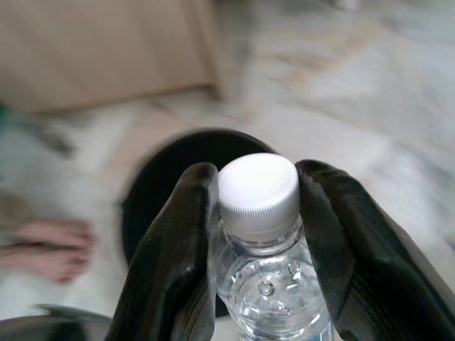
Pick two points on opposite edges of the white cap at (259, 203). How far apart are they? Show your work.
Actual span ≈ 2.9 cm
Edge pixels: (259, 153), (259, 241)
Span in pixels = 241 - 153 = 88 px
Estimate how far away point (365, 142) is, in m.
0.777
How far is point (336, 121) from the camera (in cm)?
79.5
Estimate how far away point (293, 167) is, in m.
0.095
